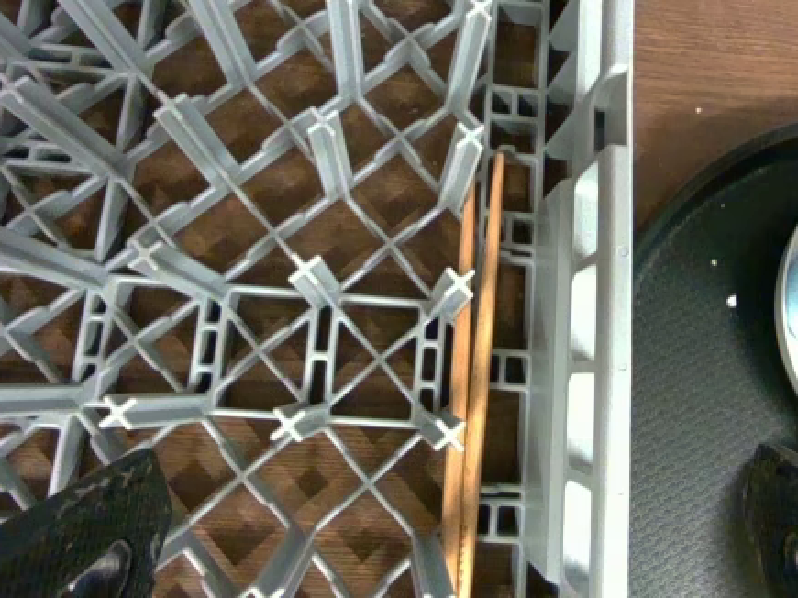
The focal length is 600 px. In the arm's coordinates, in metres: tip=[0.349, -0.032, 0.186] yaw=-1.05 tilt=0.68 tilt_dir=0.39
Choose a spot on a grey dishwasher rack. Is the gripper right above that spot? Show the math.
Grey dishwasher rack: pixel (580, 307)
Going straight down, the gripper lands at: (418, 431)
Offset right in the picture ≈ 0.061 m
Offset up in the picture ≈ 0.050 m
Picture right, in the arm's axes = (cos(yaw), sin(yaw)) = (cos(-1.05), sin(-1.05)) = (0.498, -0.867)
Picture up, in the arm's axes = (-sin(yaw), cos(yaw)) = (0.867, 0.498)
Move = offset right × picture right + offset up × picture up = 0.061 × (0.498, -0.867) + 0.050 × (0.867, 0.498) = (0.074, -0.028) m
Target = tip + move = (0.349, -0.032) + (0.074, -0.028) = (0.423, -0.060) m
Distance to move = √(0.074² + (-0.028)²) = 0.079 m
Lined up (within 0.02 m)? 0.079 ≥ 0.02, so no
